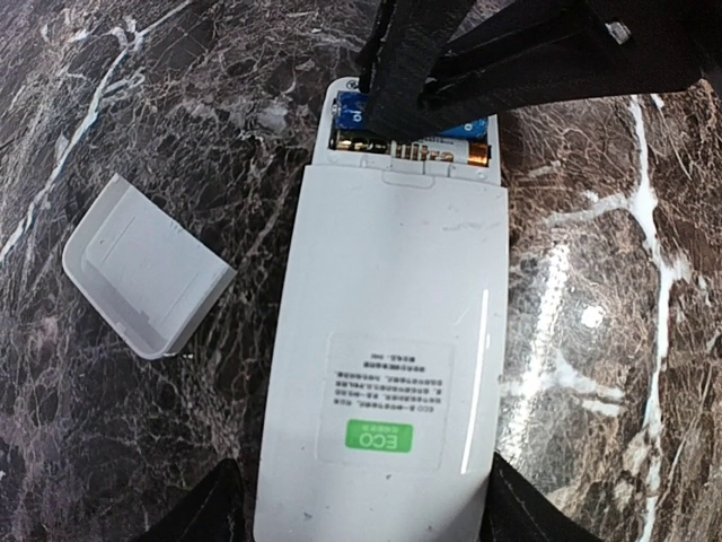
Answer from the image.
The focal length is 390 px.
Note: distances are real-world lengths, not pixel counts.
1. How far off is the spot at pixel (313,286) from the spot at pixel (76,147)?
Approximately 4.8 in.
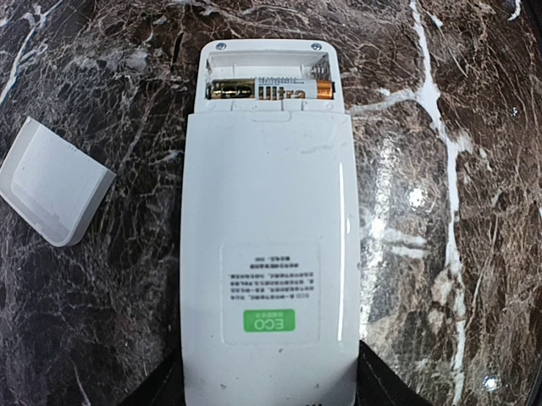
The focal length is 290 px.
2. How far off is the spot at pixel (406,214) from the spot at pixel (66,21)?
Approximately 7.8 in.
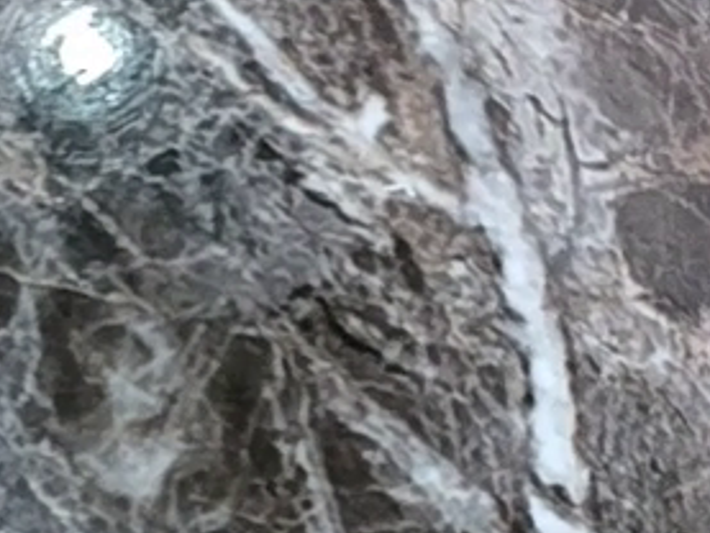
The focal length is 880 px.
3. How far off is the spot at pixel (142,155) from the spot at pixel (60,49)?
Approximately 0.7 in.
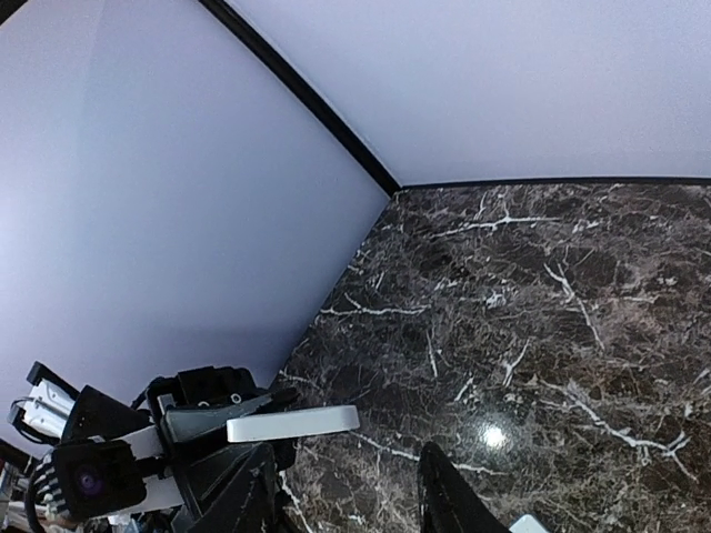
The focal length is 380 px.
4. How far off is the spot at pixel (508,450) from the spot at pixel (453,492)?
Approximately 15.7 in.
